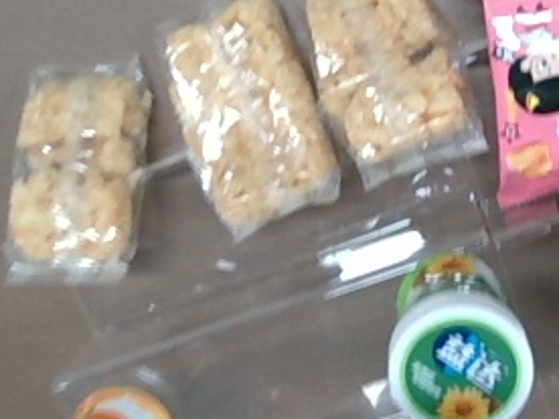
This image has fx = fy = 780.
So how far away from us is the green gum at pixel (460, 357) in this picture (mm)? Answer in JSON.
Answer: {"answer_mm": 281}
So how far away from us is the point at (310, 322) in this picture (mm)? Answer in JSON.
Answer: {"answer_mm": 466}
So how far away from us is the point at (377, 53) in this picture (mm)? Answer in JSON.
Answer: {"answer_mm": 395}
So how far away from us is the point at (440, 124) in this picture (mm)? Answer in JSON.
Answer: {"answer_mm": 373}
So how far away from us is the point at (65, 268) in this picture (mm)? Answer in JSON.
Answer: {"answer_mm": 425}
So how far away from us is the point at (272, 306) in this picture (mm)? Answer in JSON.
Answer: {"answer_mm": 468}
